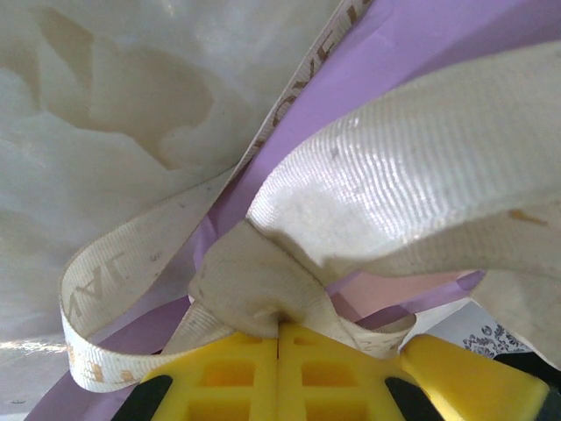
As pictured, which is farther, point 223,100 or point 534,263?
point 223,100

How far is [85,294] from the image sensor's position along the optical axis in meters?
0.094

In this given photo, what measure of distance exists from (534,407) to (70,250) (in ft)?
0.474

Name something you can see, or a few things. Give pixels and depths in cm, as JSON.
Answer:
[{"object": "cream ribbon", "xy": [394, 184], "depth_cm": 6.2}]

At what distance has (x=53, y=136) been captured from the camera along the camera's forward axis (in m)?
0.077

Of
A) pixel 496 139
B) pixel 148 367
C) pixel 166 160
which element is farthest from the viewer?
pixel 166 160

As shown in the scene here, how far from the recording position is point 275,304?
3.20 inches

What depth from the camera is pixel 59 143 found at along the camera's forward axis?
0.260ft

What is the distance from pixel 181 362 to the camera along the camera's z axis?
0.069m

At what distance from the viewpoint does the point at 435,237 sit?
0.065 meters

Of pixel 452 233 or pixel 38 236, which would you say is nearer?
pixel 452 233

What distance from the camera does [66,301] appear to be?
0.304 feet

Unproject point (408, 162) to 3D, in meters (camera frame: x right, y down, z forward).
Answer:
(0.023, -0.009, 0.060)

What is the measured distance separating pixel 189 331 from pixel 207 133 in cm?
5.2

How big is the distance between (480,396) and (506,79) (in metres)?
0.091

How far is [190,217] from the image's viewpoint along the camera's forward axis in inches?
4.07

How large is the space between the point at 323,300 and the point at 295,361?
1.9cm

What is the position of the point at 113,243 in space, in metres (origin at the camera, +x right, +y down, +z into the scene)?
(-0.047, 0.009, 0.099)
